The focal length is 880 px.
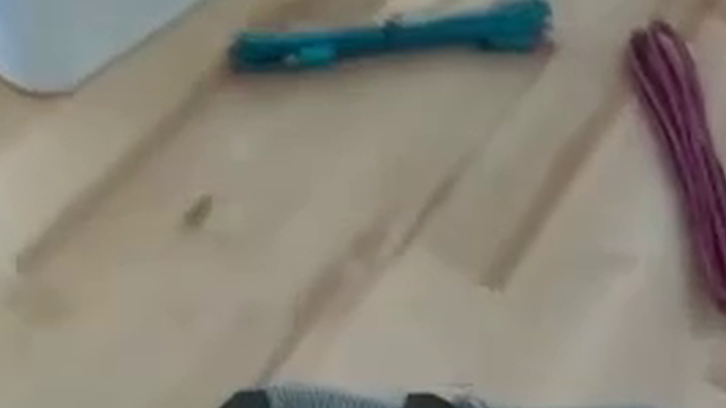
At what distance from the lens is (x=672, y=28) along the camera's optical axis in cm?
49.7

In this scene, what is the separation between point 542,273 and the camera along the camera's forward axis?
38.9cm

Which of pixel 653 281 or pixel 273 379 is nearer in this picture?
pixel 273 379

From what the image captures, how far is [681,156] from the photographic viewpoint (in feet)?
1.411

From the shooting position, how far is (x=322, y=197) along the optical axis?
398mm

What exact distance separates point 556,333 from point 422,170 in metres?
0.097

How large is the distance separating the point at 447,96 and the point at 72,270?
20.1cm

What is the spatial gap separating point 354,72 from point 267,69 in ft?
0.143

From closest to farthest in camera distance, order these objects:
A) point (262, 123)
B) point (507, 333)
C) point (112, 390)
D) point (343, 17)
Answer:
1. point (112, 390)
2. point (507, 333)
3. point (262, 123)
4. point (343, 17)

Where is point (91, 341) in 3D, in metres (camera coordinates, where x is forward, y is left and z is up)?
(0.339, 0.109, -0.055)

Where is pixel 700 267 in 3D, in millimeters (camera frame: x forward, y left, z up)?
(401, -145, -29)

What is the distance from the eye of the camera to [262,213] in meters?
0.388

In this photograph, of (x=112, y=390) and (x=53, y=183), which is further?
(x=53, y=183)

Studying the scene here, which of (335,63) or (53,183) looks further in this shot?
(335,63)

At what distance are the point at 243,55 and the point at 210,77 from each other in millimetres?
20

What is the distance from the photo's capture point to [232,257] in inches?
14.69

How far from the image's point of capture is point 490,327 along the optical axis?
0.369m

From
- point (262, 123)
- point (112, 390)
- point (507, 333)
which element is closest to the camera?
point (112, 390)

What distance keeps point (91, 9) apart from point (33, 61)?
0.035m

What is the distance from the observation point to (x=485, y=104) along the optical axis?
44.7 centimetres

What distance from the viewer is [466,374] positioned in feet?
1.163

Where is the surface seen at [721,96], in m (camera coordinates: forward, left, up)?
(0.471, -0.179, 0.053)

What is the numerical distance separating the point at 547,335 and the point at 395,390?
0.231 feet
